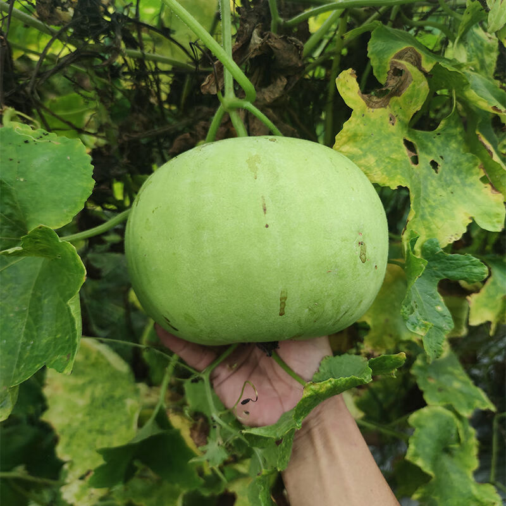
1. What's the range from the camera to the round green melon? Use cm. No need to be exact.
53
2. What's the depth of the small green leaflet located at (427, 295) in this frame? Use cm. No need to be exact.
60
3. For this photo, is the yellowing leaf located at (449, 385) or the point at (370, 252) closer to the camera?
point at (370, 252)
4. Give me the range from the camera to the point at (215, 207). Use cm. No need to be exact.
53
